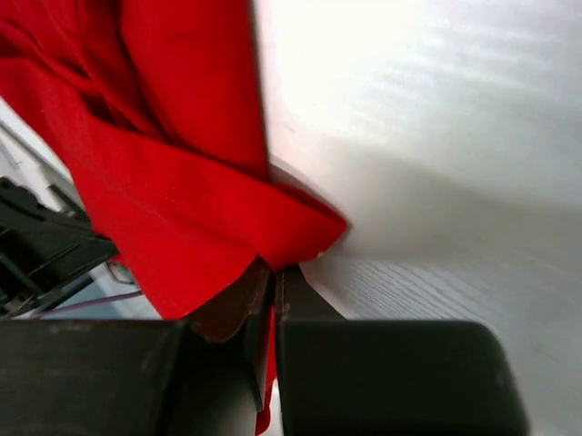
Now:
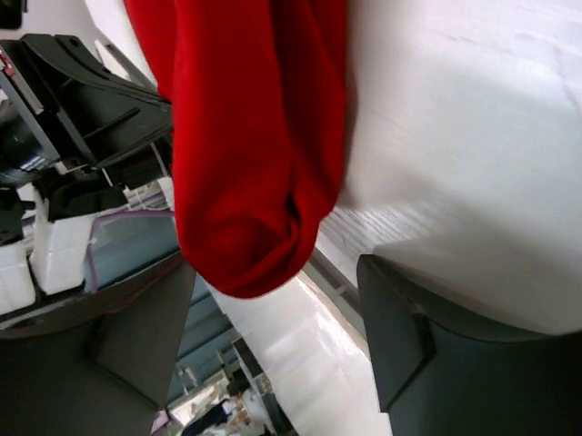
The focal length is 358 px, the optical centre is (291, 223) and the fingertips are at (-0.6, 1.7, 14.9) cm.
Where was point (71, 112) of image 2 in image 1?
[11, 254]
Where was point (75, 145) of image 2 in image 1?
[20, 281]
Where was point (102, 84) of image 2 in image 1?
[39, 230]
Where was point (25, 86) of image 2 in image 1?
out of view
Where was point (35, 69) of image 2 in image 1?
out of view
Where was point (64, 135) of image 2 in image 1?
[9, 276]
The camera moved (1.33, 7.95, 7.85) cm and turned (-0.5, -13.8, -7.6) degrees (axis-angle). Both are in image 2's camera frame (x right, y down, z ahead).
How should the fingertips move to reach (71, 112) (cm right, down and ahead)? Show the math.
Same point in image 1: (11, 254)
Lens distortion: small
With the camera's turn undone = (11, 254) rotated by (0.5, 13.8, 7.6) degrees = (129, 220)
Shift in y = 220 - 112 = 108 px
Pixels from centre = 220 - 223 = -3 px
Depth = (focal length · move down - pixels from centre · move ahead) / shift = (358 · 7.95 - (-3) · 7.85) / 108 = (2846.1 - (-23.55)) / 108 = 2869.65 / 108 = 26.6 cm
Right of the camera ≈ -16.6 cm
Down from the camera ≈ -8.4 cm
Offset = (right, down, depth) - fingertips = (-16.6, -8.4, 26.6) - (-0.6, 1.7, 14.9) = (-16.0, -10.1, 11.7) cm
Would the fingertips close on that exact spot? no
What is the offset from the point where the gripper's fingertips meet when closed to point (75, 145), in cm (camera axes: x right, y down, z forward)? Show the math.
Same point in image 1: (20, 281)
Lens distortion: small
With the camera's turn undone = (20, 281) rotated by (0.5, 13.8, 7.6) degrees = (133, 244)
Shift in y = 244 - 145 = 99 px
Pixels from centre = 244 - 223 = 21 px
Depth = (focal length · move down - pixels from centre · move ahead) / shift = (358 · 7.95 - 21 · 7.85) / 99 = (2846.1 - 164.85) / 99 = 2681.25 / 99 = 27.1 cm
Right of the camera ≈ -16.6 cm
Down from the camera ≈ -6.0 cm
Offset = (right, down, depth) - fingertips = (-16.6, -6.0, 27.1) - (-0.6, 1.7, 14.9) = (-16.0, -7.7, 12.2) cm
Would the fingertips close on that exact spot? no
